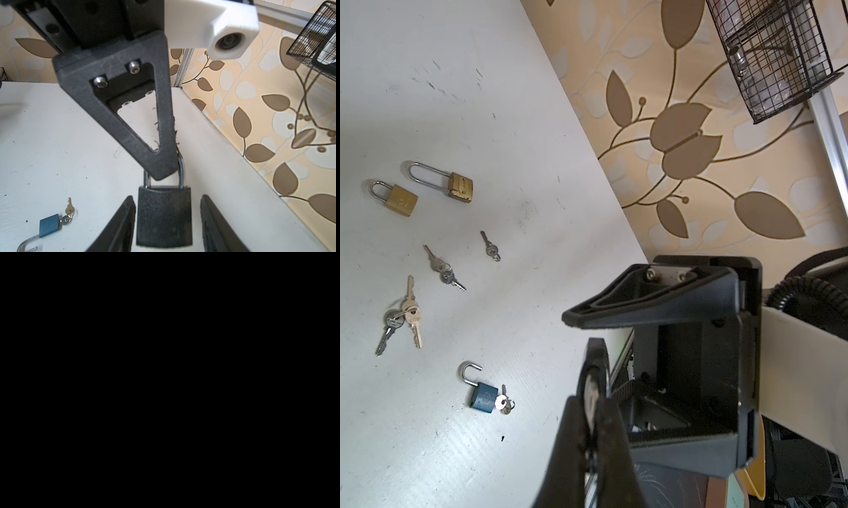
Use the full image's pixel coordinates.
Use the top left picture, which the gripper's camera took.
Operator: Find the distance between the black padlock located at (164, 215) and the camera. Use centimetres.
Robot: Approximately 7.7 cm
